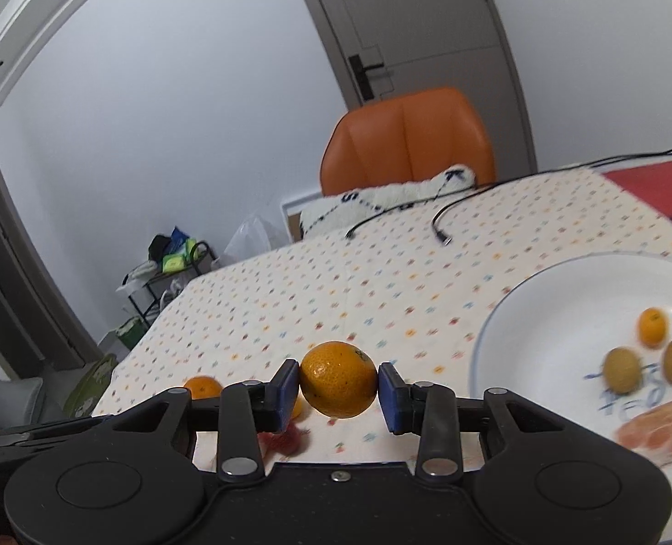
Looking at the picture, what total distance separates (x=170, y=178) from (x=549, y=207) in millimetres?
1894

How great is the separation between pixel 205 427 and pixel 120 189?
2.22 metres

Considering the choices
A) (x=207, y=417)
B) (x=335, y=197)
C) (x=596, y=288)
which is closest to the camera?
(x=207, y=417)

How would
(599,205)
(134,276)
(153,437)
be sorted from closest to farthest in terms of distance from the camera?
1. (153,437)
2. (599,205)
3. (134,276)

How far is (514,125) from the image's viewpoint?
1.45 m

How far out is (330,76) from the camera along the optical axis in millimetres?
1445

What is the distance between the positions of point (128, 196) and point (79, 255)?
762 millimetres

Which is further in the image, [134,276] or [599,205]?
[134,276]

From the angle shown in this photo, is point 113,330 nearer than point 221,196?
No

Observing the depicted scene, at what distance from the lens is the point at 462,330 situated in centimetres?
24.9

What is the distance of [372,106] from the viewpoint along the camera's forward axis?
2.912 ft

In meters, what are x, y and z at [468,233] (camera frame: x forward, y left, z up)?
(0.378, -0.155, 0.047)

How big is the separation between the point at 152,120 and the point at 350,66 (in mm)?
1111

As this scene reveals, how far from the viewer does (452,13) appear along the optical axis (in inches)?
47.59

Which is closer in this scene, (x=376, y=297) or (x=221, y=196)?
(x=376, y=297)

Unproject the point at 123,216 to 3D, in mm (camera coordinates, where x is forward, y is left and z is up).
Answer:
(1872, 1367, 372)

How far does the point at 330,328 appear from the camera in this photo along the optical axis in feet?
1.03

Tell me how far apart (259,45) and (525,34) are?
1242mm

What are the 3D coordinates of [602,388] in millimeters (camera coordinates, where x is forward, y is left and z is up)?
(148, -158, -67)

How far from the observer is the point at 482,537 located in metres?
0.04

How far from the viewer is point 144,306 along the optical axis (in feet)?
6.66

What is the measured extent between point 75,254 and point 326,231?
2287 millimetres

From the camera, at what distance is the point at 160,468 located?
0.05m
